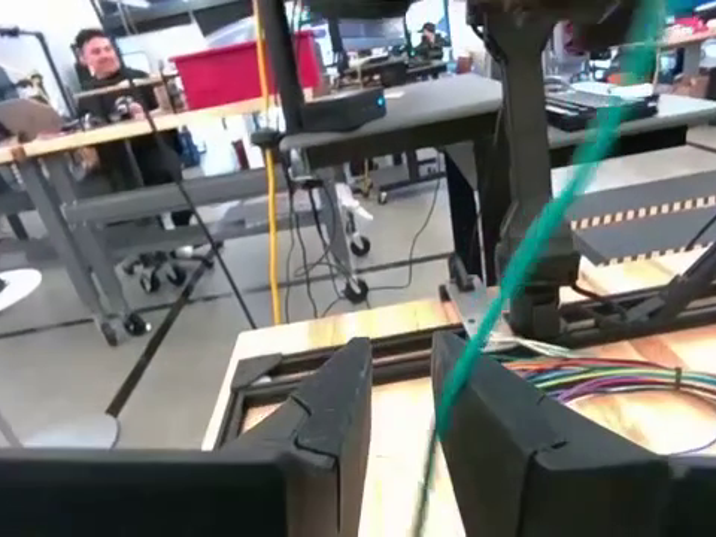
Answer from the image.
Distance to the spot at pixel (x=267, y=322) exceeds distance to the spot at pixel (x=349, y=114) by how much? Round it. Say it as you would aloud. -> Fifty-nine inches
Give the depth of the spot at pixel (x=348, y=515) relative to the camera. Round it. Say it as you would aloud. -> Three inches
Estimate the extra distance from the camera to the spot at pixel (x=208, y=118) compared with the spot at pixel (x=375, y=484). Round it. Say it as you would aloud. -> Fifty-six inches
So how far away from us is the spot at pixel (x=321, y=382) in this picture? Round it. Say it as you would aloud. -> Three inches
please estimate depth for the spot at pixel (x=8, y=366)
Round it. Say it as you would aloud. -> Ninety-four inches
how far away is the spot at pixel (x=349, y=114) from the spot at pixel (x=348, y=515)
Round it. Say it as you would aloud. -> Thirty-two inches
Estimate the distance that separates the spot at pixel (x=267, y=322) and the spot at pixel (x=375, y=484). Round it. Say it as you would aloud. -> Seventy-five inches
